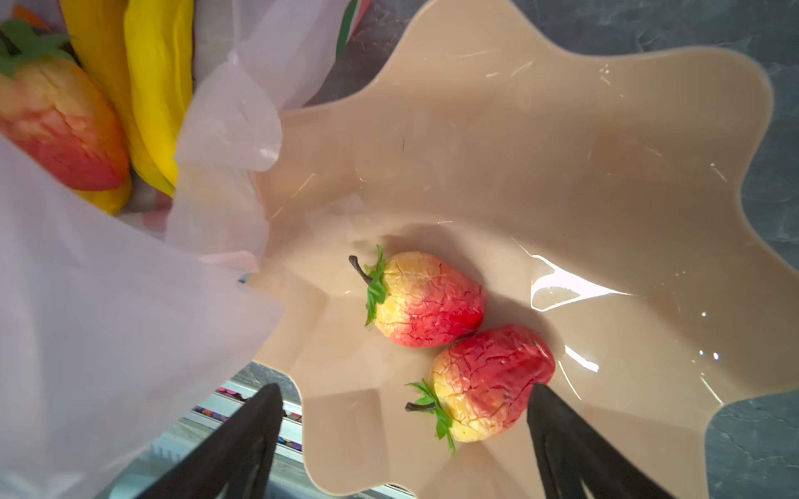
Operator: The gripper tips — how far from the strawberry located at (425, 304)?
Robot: 59mm.
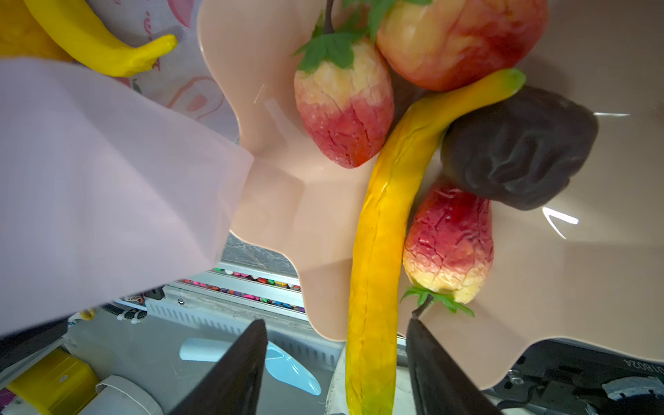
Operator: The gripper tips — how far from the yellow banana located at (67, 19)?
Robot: 262mm.
